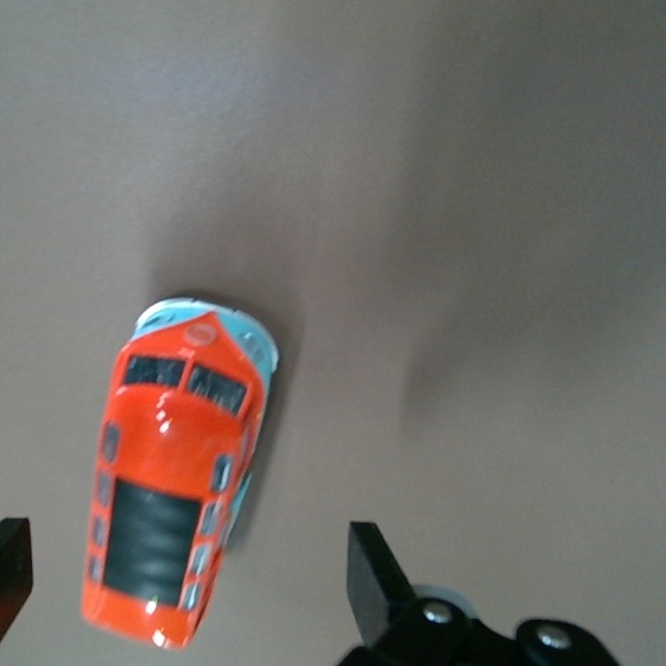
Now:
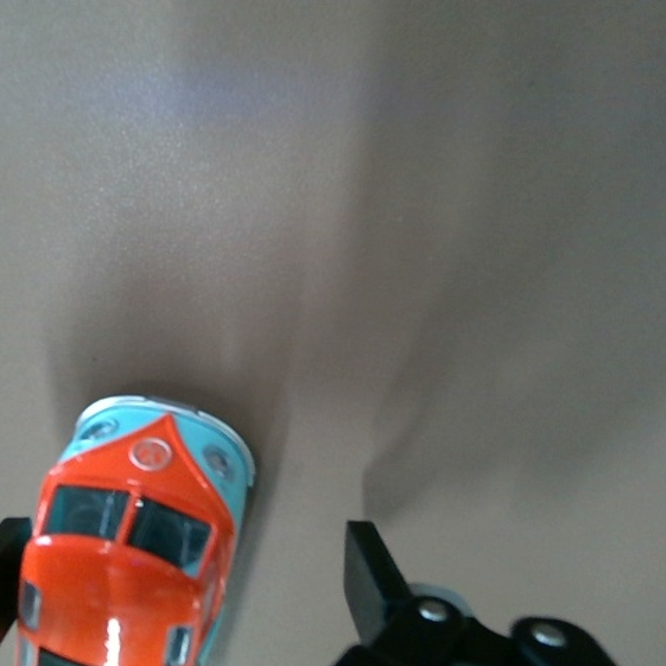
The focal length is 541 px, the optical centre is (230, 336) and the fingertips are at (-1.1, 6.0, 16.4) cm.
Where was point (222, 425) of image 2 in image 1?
[253, 322]
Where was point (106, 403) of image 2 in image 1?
[164, 303]
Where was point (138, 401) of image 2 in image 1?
[188, 302]
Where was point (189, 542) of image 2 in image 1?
[230, 394]
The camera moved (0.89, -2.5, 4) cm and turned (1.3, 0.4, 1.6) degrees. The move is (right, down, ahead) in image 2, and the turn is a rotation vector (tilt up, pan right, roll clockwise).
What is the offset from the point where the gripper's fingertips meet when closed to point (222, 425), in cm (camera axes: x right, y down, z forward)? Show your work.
Match in image 1: (253, 322)
Lens distortion: small
Corrected for the turn = (253, 322) rotated by (-1.3, -0.4, -1.6) degrees = (249, 334)
Disparity in y = 334 − 425 = -91 px
Pixels from centre = 334 − 336 = -2 px
Depth = (focal length × move down − pixels from centre × move ahead) / disparity = (541 × (-2.5) − (-2) × 4) / (-91) = (-1352.5 − (-8)) / (-91) = -1344.5 / (-91) = 14.8 cm
Right of the camera = (x − centre x) × depth / focal length = (222 − 230) × 14.8 / 541 = -0.2 cm
Down from the camera = (y − centre y) × depth / focal length = (425 − 336) × 14.8 / 541 = 2.4 cm
From the fingertips = (right, down, depth) − fingertips = (-0.2, 2.4, 14.8) − (-1.1, 6.0, 16.4) = (0.9, -3.6, -1.6) cm
Would the fingertips close on that exact spot? no
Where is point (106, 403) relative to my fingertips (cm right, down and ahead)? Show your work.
Match in image 1: (164, 303)
Lens distortion: small
Corrected for the turn = (164, 303) rotated by (-1.3, -0.4, -1.6) degrees = (160, 317)
Disparity in y = 317 − 403 = -86 px
Pixels from centre = 317 − 336 = -19 px
Depth = (focal length × move down − pixels from centre × move ahead) / disparity = (541 × (-2.5) − (-19) × 4) / (-86) = (-1352.5 − (-76)) / (-86) = -1276.5 / (-86) = 14.8 cm
Right of the camera = (x − centre x) × depth / focal length = (106 − 230) × 14.8 / 541 = -3.4 cm
Down from the camera = (y − centre y) × depth / focal length = (403 − 336) × 14.8 / 541 = 1.8 cm
From the fingertips = (right, down, depth) − fingertips = (-3.4, 1.8, 14.8) − (-1.1, 6.0, 16.4) = (-2.3, -4.2, -1.6) cm
Would the fingertips close on that exact spot? no
